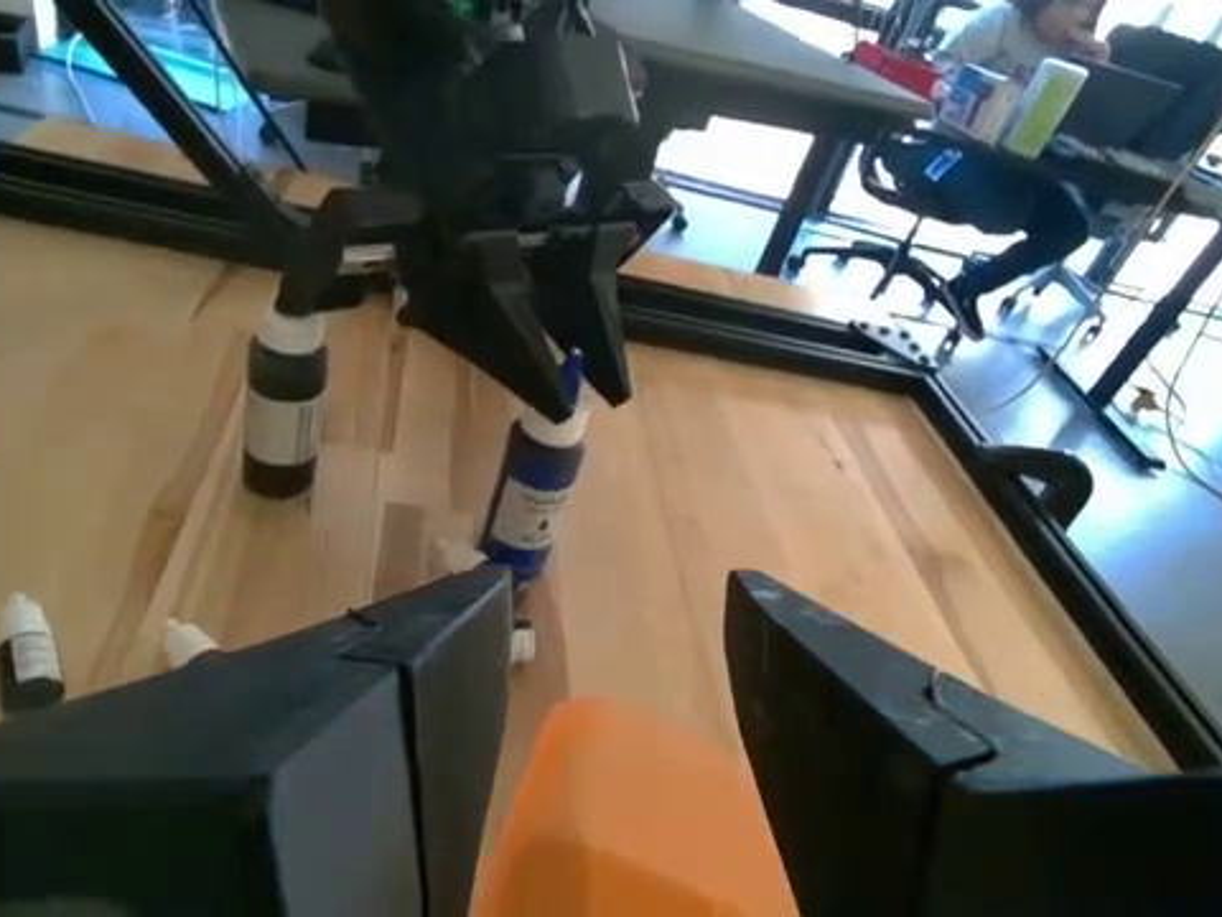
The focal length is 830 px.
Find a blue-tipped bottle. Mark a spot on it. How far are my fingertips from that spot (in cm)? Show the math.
Where the fingertips would meet: at (633, 601), depth ≈ 10.9 cm
Blue-tipped bottle: at (538, 480), depth ≈ 35.2 cm
Forward = object depth − fingertip depth = 35.2 − 10.9 = 24.3 cm
Right of the fingertips ≈ -1.7 cm
Down from the fingertips ≈ -1.0 cm
Total distance = √(forward² + right² + down²) = √(24.3² + (-1.7)² + (-1.0)²) = 24.4 cm
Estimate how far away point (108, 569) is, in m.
0.334
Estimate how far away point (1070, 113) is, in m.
2.085
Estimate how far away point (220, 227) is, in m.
0.548
